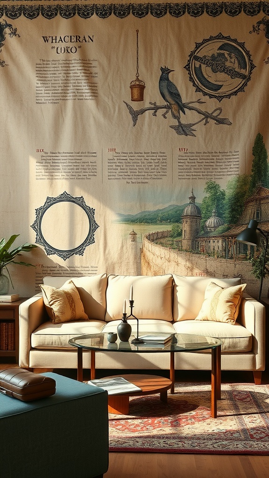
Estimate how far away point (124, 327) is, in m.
3.393
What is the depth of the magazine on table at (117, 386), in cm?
316.4
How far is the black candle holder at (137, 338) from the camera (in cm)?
334.6
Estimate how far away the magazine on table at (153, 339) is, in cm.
339.1
